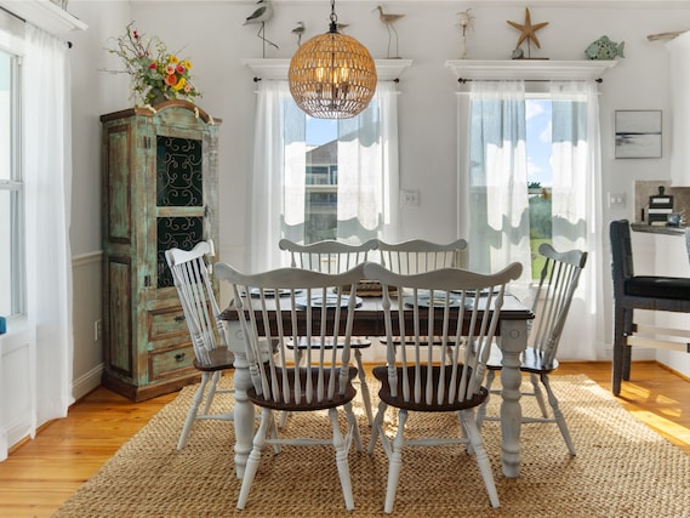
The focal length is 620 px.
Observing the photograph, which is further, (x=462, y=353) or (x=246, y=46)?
(x=246, y=46)

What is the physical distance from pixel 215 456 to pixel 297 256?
2.13m

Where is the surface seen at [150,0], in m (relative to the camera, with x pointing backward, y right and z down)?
(-4.63, -1.43, -1.90)

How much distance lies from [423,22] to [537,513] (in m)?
3.58

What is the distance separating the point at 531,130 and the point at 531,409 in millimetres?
2173

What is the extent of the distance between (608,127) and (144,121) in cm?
333

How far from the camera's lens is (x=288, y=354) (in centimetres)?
442

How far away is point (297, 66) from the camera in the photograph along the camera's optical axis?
2.89m

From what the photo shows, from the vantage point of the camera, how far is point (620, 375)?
3.81 metres

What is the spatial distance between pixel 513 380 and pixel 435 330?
0.44 m

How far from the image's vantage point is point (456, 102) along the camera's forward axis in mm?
4672

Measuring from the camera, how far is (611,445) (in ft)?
9.91

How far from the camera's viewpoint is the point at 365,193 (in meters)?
4.67

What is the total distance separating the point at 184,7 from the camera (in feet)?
15.3

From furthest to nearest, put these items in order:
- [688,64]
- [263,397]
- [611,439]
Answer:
1. [688,64]
2. [611,439]
3. [263,397]

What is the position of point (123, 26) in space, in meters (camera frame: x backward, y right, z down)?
(-4.50, -1.58, -1.66)

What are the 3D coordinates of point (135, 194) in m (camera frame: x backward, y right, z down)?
(-3.80, -1.27, -0.39)

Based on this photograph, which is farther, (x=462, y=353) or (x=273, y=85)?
(x=273, y=85)

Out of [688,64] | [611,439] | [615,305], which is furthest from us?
[688,64]

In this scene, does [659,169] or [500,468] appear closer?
[500,468]

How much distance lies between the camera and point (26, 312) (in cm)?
336

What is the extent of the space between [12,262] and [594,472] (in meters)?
3.04

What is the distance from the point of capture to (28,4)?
3.00 metres
